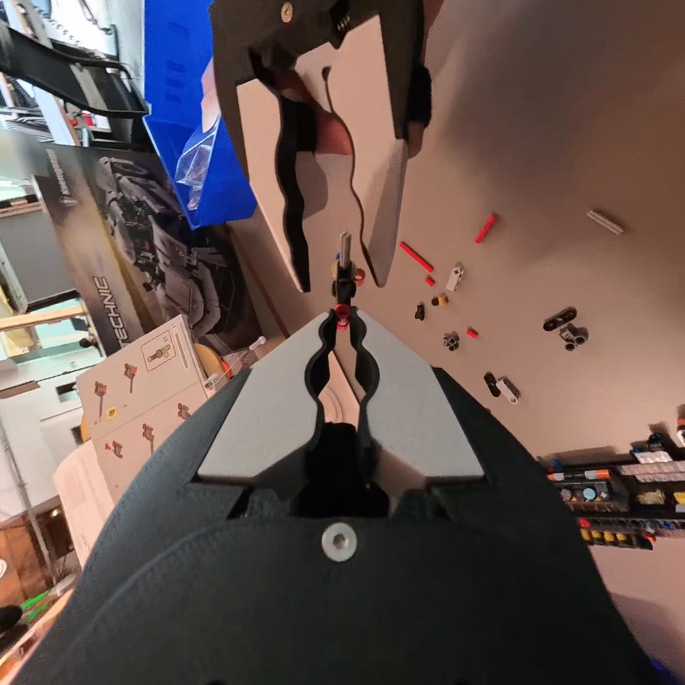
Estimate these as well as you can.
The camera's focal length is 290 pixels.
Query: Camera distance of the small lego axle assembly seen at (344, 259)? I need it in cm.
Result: 13.4 centimeters or so.
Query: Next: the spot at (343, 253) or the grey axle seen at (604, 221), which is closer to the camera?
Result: Pretty sure it's the spot at (343, 253).
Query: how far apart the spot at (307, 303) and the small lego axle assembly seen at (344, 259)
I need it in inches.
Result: It comes to 13.3 inches.
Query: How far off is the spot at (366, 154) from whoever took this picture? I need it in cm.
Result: Around 12.4 centimeters.
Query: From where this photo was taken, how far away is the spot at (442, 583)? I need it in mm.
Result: About 44 millimeters from the camera.
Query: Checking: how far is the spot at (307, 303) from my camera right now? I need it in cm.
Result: 46.7 centimeters, roughly.
